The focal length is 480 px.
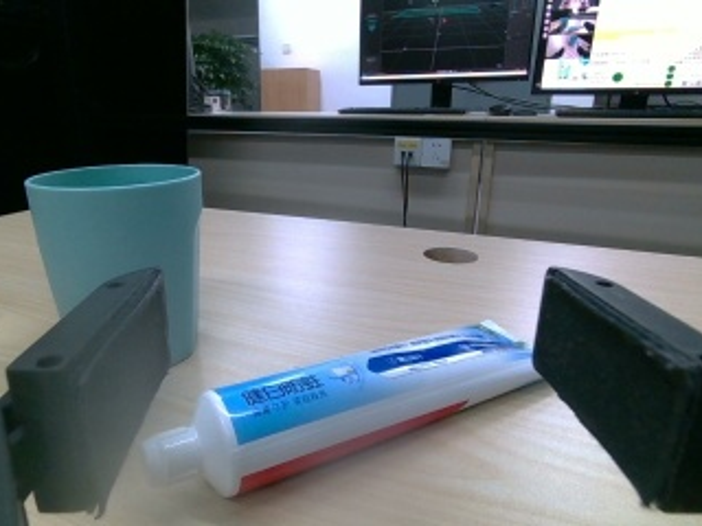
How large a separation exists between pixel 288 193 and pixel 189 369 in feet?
4.637

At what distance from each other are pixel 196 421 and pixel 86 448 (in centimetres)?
11.3

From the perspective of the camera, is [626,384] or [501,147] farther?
[501,147]

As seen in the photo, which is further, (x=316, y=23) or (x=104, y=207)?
(x=316, y=23)

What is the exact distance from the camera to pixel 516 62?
1626 millimetres

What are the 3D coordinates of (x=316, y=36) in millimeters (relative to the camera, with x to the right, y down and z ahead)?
(-202, -1314, 2741)

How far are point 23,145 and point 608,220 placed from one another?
167.0 cm

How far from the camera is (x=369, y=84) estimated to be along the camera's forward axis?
1.828 metres

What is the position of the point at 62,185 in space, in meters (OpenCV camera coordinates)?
(-0.158, -0.043, 0.247)

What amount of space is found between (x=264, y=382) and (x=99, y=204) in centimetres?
10.8

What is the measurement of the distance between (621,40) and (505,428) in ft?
5.337

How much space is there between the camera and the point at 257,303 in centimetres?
33.6

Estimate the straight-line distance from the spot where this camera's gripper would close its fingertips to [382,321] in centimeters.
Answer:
20.5

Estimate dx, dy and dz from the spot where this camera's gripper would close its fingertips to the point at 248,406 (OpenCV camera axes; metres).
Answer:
(-0.035, 0.042, 0.052)

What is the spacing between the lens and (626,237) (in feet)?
4.563

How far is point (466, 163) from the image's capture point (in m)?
1.437

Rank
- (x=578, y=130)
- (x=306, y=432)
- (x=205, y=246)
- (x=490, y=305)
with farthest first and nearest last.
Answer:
(x=578, y=130) > (x=205, y=246) > (x=490, y=305) > (x=306, y=432)

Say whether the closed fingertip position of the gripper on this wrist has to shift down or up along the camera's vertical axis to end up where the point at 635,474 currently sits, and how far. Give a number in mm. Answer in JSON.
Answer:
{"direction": "down", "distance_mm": 24}

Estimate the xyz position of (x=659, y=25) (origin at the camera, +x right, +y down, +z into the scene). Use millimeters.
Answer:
(870, -676, 1426)

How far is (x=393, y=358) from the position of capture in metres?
0.212

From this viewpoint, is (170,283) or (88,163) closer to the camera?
(170,283)

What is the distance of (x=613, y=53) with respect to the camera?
1493 millimetres

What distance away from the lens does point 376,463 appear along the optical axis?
0.192m

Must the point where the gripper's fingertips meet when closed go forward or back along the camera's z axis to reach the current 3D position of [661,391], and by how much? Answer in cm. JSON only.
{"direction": "back", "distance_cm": 4.5}

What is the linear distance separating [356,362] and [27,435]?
0.493ft

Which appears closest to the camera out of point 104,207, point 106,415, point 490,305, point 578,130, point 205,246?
point 106,415

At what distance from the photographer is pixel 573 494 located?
182 millimetres
